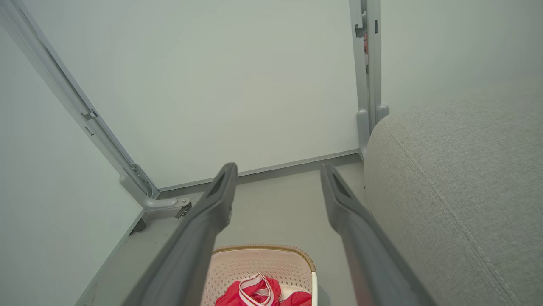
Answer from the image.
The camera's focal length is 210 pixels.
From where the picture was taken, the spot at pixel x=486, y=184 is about 0.233 m away.
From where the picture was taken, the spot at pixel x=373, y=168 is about 0.439 m away.
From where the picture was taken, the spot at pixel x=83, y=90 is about 0.736 m away.
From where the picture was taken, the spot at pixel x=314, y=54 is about 0.633 m away.
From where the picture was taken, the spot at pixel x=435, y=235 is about 0.248 m away.
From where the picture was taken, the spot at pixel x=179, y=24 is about 0.610 m away.
